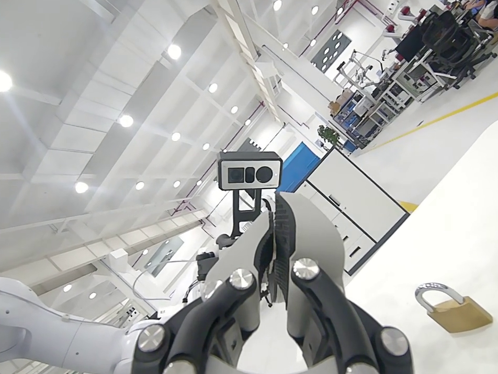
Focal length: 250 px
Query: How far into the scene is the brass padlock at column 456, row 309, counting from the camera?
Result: 22.5 centimetres
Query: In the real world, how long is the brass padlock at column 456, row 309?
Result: 6.5 centimetres
